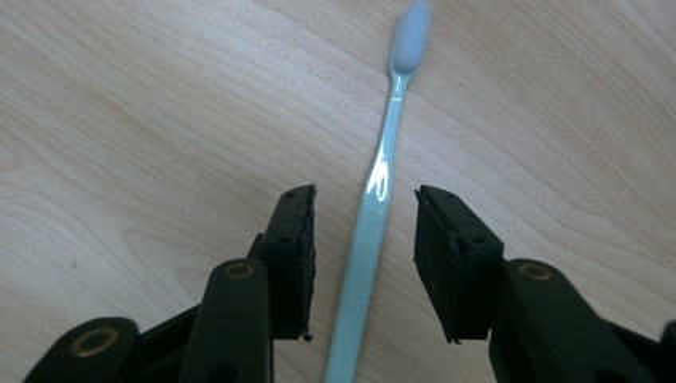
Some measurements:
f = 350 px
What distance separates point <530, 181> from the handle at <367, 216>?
7.6 cm
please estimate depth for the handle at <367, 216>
15.1 cm
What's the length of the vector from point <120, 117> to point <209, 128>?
3.9 cm
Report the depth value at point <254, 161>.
15.1 cm
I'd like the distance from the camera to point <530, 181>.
15.6 cm
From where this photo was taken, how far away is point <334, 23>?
14.9 cm
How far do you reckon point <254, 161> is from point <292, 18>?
6.4 cm
